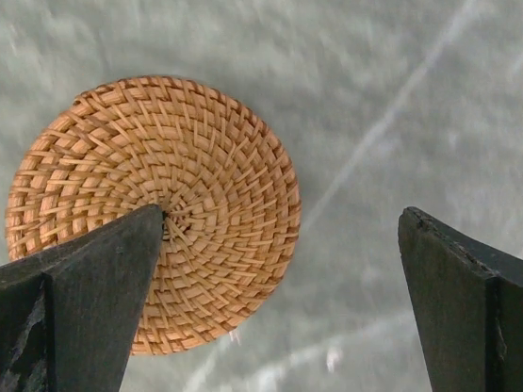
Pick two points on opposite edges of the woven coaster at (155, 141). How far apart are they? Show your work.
Real size ~ 10.4 cm
Edges: (51, 123), (270, 292)
Apparent size = sqrt((270 - 51)**2 + (292 - 123)**2) = 277 px
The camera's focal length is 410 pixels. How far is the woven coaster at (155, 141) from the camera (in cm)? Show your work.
Depth = focal length * real size / apparent size = 410 * 10.4 / 277 = 15.4 cm
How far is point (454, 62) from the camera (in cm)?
20.2
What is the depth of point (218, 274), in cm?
16.2
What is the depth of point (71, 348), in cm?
9.0
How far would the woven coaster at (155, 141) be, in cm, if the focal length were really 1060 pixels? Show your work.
Depth = focal length * real size / apparent size = 1060 * 10.4 / 277 = 39.8 cm
